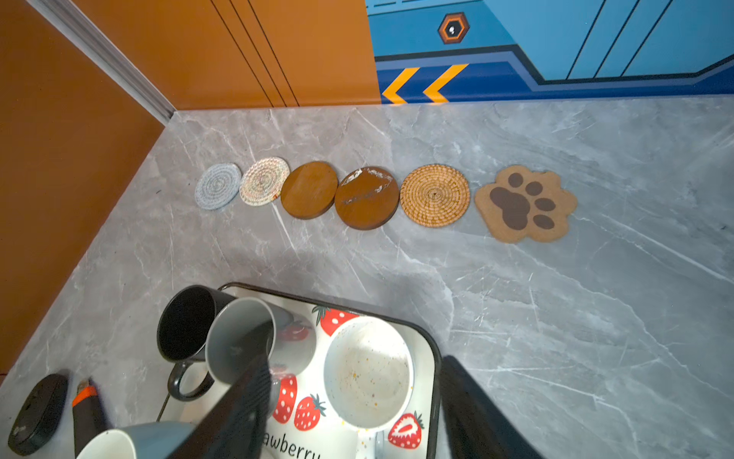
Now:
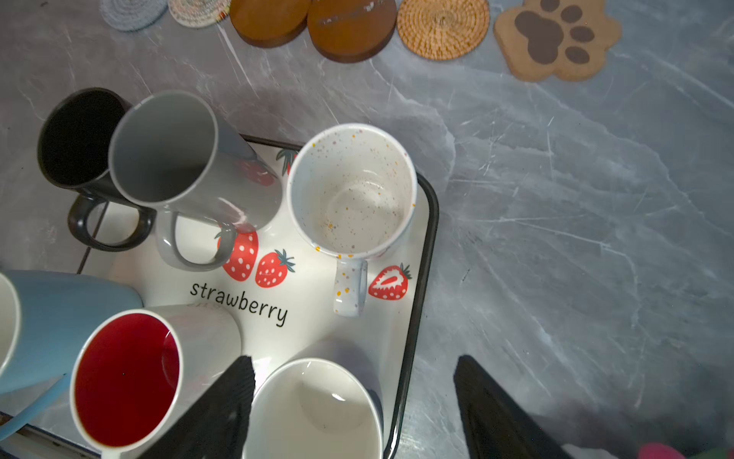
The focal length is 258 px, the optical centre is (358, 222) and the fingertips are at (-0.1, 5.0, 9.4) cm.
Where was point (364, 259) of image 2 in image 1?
[377, 432]
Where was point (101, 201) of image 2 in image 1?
[190, 366]
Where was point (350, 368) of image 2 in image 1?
out of view
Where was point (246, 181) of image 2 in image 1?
[286, 343]
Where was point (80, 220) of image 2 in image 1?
[176, 380]
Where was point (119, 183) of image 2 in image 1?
[208, 364]
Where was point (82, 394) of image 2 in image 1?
out of view
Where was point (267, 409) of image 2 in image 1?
out of view
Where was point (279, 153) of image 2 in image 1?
[314, 309]
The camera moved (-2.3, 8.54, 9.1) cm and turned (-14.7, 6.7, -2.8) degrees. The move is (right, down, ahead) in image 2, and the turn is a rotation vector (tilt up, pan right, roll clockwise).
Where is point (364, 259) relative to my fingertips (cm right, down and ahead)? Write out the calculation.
In image 1: (377, 432)
Lens distortion: small, but non-square pixels can throw off triangulation
Depth ~ 17.9 cm
Right of the camera ~ 0.4 cm
Down from the camera ~ 2.4 cm
From the fingertips = (right, down, depth) - fingertips = (0.4, 2.4, 17.9) - (-0.1, 5.0, 9.4) = (0.5, -2.6, 8.5) cm
Is that point where the fingertips would close? no
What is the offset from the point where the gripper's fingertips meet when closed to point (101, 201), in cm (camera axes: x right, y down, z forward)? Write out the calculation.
In image 1: (190, 366)
Lens distortion: small, but non-square pixels can throw off triangulation
Depth ~ 21.9 cm
Right of the camera = (x - centre x) * depth / focal length = (101 - 358) * 21.9 / 258 = -21.8 cm
Down from the camera = (y - centre y) * depth / focal length = (201 - 222) * 21.9 / 258 = -1.8 cm
From the fingertips = (right, down, depth) - fingertips = (-21.8, -1.8, 21.9) - (-0.1, 5.0, 9.4) = (-21.7, -6.8, 12.5) cm
Is that point where the fingertips would close? no
